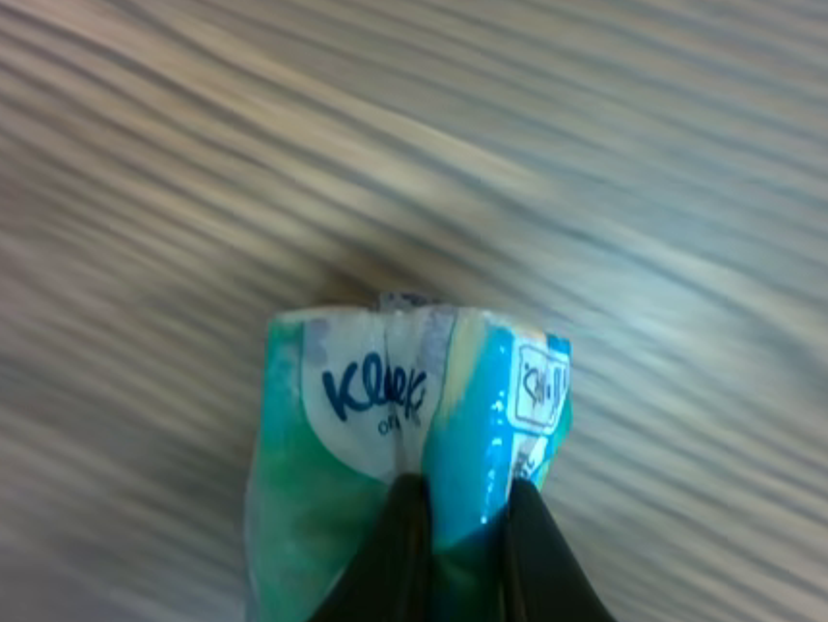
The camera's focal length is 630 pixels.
1. Find the gripper displacement, left-right and up-down in the camera view, that aligns it with the teal packet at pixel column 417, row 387. Reply in plain English.
About 0.008 meters to the left and 0.022 meters up.
2. The teal packet is how far from the camera? Reply in plain English.
Depth: 0.087 meters.
